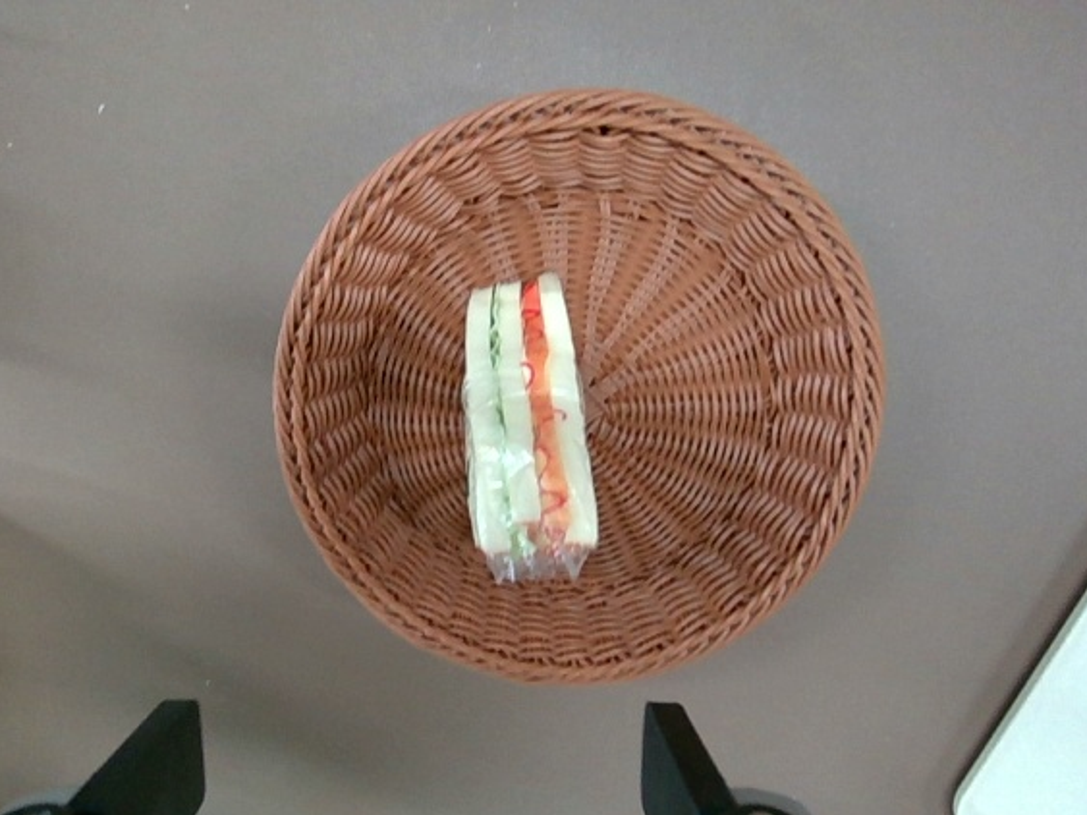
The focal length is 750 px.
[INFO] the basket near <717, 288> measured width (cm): 29.0
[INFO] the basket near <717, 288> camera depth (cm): 38.2
